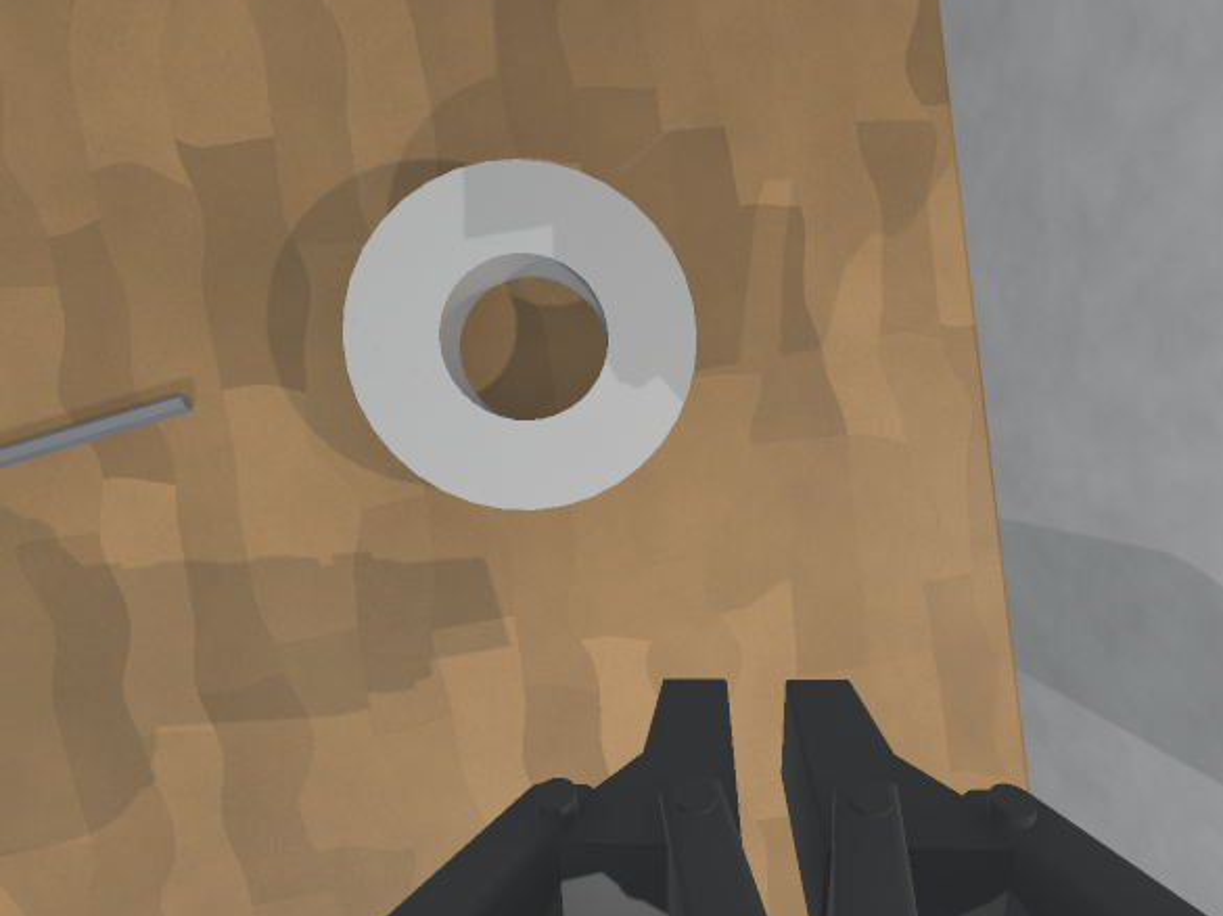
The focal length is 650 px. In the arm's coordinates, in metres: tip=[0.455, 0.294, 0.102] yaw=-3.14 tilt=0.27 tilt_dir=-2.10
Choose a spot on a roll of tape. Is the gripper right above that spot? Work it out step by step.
Roll of tape: at (479, 254)
Spot straight below the gripper: (698, 624)
Offset right in the image ≈ -0.045 m
Offset up in the image ≈ 0.078 m
Image right, in the arm's axes = (cos(yaw), sin(yaw)) = (cos(-3.14), sin(-3.14)) = (-1.000, -0.002)
Image up, in the arm's axes = (-sin(yaw), cos(yaw)) = (0.002, -1.000)
Move = offset right × image right + offset up × image up = -0.045 × (-1.000, -0.002) + 0.078 × (0.002, -1.000) = (0.045, -0.078) m
New position = tip + move = (0.455, 0.294) + (0.045, -0.078) = (0.500, 0.216) m
Distance to move = √(0.045² + (-0.078)²) = 0.090 m
Lined up (within 0.02 m)? 0.090 ≥ 0.02, so no
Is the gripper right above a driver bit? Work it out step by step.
Driver bit: at (95, 429)
Spot straight below the gripper: (698, 624)
Offset right in the image ≈ -0.124 m
Offset up in the image ≈ 0.045 m
Image right, in the arm's axes = (cos(yaw), sin(yaw)) = (cos(-3.14), sin(-3.14)) = (-1.000, -0.002)
Image up, in the arm's axes = (-sin(yaw), cos(yaw)) = (0.002, -1.000)
Move = offset right × image right + offset up × image up = -0.124 × (-1.000, -0.002) + 0.045 × (0.002, -1.000) = (0.124, -0.045) m
New position = tip + move = (0.455, 0.294) + (0.124, -0.045) = (0.579, 0.249) m
Distance to move = √(0.124² + (-0.045)²) = 0.132 m
Lined up (within 0.02 m)? 0.132 ≥ 0.02, so no
